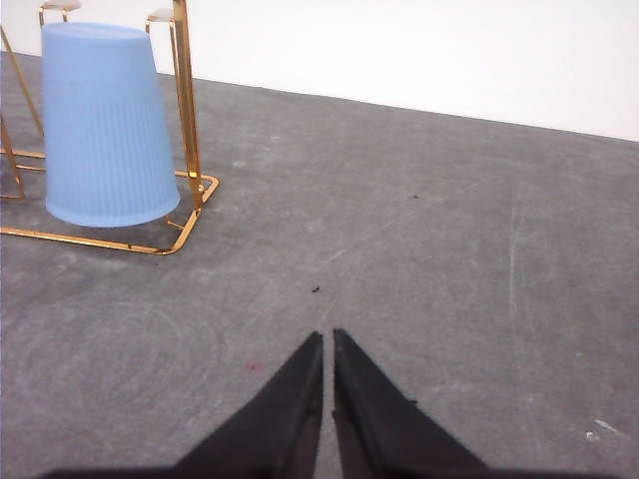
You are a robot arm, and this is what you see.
From the lens, the surface at (391, 229) is about 393 millimetres away.
From the lens, the surface at (510, 226) is about 417 millimetres away.
From the lens, the surface at (46, 48) is about 245 millimetres away.
From the lens, the surface at (280, 152) is about 506 millimetres away.
From the lens, the surface at (435, 30) is about 629 millimetres away.
From the lens, the surface at (163, 252) is about 332 millimetres away.
